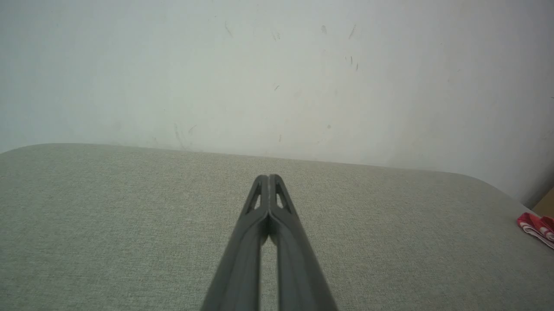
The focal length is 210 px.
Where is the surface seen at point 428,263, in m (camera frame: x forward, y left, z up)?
(0.244, -0.179, -0.133)

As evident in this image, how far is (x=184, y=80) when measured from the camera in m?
0.492

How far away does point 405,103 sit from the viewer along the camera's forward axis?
56.2 cm

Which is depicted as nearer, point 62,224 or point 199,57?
point 62,224

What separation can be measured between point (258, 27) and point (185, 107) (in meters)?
0.252

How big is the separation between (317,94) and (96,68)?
50.8cm

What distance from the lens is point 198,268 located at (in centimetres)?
20.2

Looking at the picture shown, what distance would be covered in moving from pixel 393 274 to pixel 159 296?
0.753 feet

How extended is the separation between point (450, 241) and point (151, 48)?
0.635 metres

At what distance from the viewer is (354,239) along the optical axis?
260 mm

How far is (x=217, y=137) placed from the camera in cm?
56.8

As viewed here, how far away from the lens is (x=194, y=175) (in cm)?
34.1

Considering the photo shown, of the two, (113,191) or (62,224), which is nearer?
(62,224)

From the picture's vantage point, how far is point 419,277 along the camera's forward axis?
22.5 cm

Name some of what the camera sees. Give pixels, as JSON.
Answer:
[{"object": "garment", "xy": [536, 225]}]

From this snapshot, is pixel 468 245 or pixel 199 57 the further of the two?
pixel 199 57

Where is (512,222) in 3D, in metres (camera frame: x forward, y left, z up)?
(0.354, -0.420, -0.129)

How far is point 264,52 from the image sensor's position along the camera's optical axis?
0.477 metres
